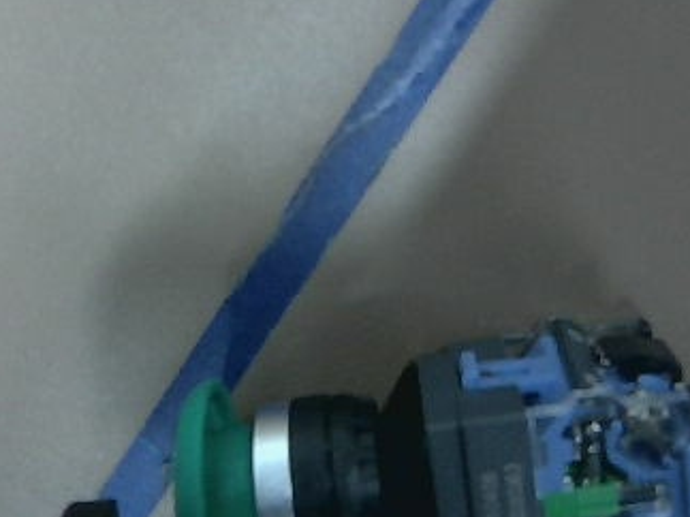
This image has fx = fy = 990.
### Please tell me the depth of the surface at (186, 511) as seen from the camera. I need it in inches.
6.1 in

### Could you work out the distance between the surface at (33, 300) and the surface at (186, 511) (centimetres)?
5.0 cm

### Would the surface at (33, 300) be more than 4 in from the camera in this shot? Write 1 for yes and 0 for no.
1

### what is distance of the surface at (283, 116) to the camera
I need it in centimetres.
16.3 cm

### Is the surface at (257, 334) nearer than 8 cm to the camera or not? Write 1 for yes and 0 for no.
0

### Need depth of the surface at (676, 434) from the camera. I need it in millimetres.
147 mm

